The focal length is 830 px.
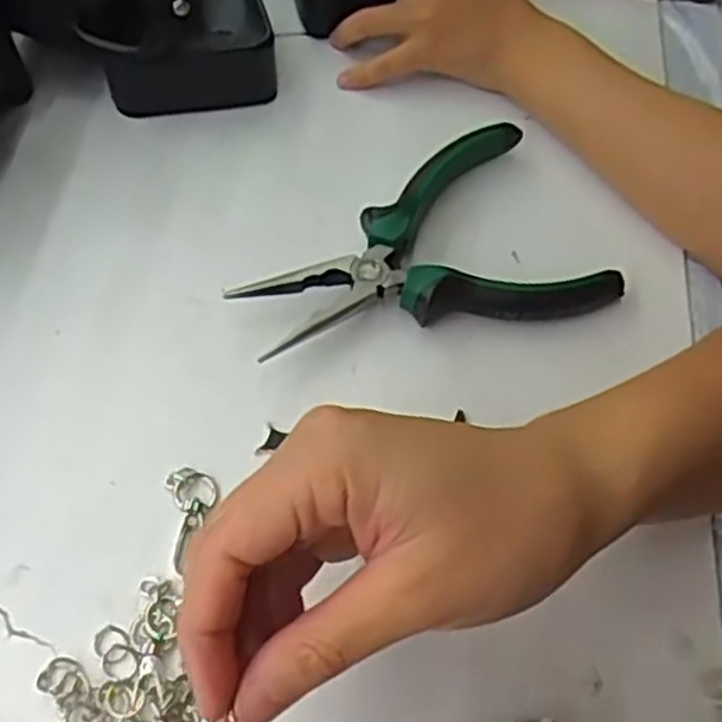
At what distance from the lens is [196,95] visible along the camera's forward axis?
38.9 centimetres

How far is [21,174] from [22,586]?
7.29 inches

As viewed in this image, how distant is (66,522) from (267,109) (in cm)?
21.6

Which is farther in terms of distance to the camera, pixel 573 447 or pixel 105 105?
pixel 105 105

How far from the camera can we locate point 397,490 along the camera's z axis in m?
0.209

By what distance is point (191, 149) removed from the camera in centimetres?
39.2

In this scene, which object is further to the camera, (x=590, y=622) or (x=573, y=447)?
(x=590, y=622)

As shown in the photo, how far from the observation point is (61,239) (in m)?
0.359

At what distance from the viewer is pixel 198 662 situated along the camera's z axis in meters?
0.206

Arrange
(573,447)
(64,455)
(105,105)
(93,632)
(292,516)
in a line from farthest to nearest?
(105,105), (64,455), (93,632), (573,447), (292,516)

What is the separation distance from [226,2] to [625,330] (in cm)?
23.3

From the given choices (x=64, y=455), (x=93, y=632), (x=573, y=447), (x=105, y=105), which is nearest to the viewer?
(x=573, y=447)

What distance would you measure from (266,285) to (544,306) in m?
0.114

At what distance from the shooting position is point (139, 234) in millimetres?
363

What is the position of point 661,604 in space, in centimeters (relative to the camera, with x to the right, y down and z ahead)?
(10.8, 8.8, 29.4)

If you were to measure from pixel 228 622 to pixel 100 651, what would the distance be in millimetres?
95

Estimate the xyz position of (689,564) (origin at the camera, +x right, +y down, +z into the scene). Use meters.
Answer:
(0.121, 0.075, 0.302)

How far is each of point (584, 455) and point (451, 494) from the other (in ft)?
0.151

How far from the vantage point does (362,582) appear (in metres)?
0.213

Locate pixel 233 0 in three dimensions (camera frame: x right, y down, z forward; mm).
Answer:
(-58, -164, 387)

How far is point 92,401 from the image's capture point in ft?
1.066

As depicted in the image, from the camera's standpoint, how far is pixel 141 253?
0.359m
